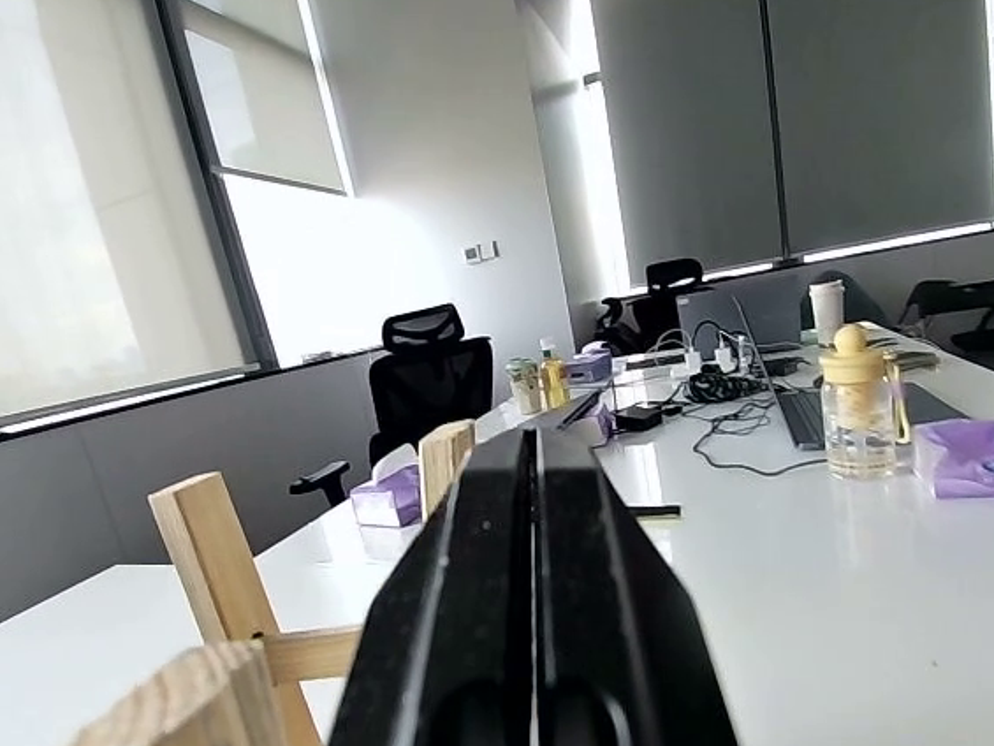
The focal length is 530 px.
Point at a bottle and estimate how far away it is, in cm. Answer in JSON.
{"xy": [862, 394], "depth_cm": 65.0}
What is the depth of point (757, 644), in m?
0.416
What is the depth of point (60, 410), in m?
1.402
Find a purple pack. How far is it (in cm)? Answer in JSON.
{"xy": [968, 460], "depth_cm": 57.9}
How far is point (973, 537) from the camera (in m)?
0.502
